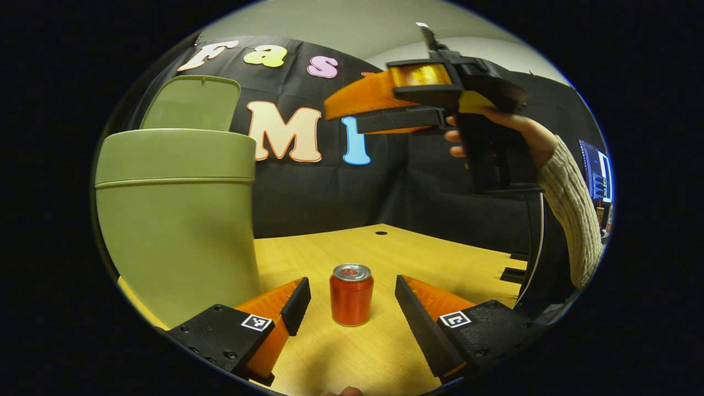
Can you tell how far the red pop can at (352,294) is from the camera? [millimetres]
About 180 mm from the camera.
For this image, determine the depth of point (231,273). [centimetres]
I'd say 12.4 cm.
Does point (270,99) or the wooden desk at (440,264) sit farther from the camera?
Point (270,99) sits farther back.
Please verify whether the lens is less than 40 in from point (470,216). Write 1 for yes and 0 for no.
1
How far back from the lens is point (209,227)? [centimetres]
That's 10.8 cm.
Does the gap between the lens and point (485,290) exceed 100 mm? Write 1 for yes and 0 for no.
1
